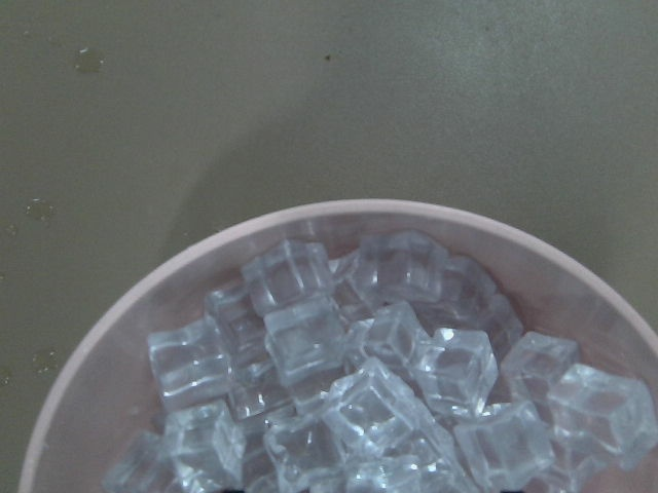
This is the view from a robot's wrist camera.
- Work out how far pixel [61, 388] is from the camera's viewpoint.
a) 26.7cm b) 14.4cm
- b
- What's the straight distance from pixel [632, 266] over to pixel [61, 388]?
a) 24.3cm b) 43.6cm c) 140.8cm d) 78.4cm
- a
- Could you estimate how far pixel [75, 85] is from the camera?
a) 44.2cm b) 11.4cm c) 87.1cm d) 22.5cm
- d
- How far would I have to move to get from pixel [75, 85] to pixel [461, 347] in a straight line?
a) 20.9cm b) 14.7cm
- a
